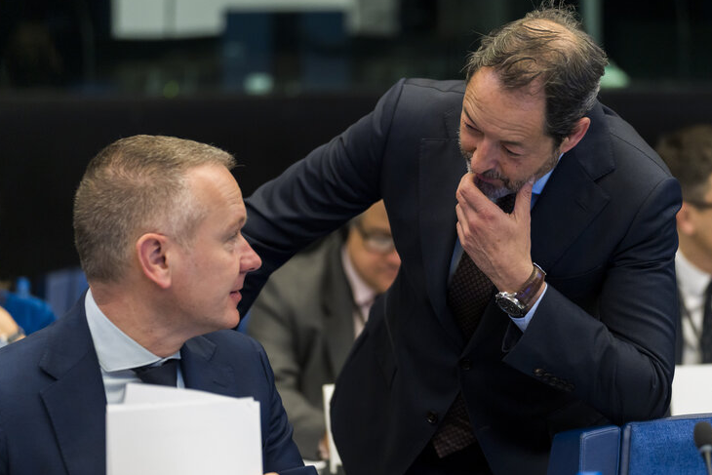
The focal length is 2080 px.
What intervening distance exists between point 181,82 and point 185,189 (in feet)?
20.4

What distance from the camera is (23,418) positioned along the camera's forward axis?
3243 millimetres

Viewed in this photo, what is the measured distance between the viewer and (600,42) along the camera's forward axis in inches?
393

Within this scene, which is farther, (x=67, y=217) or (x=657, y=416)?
(x=67, y=217)

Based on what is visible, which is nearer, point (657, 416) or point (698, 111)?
point (657, 416)

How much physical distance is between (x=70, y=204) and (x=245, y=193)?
77cm

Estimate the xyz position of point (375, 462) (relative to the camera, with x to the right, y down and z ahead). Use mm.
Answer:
(41, 490, 4520)

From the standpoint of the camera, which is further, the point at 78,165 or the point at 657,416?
the point at 78,165

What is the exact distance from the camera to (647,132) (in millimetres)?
9565

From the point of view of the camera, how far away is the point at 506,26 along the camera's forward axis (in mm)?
3830

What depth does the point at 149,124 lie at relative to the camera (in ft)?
29.9

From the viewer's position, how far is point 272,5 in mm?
9787

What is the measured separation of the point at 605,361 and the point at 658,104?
618cm

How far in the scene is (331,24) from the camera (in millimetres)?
9921

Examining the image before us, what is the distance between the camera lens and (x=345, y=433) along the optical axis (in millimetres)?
4711

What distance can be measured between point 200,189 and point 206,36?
6.37m

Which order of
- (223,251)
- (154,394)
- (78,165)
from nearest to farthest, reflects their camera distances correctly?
(154,394), (223,251), (78,165)

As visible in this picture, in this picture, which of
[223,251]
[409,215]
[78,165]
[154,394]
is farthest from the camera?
[78,165]

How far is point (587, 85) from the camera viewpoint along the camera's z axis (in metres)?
3.67

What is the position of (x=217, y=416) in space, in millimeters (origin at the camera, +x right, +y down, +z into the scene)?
(-193, 249, 2887)

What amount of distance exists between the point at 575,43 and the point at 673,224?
0.43 m

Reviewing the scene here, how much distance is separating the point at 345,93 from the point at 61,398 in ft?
20.8

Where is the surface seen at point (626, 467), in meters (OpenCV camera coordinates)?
(0.46, 0.39, 3.55)
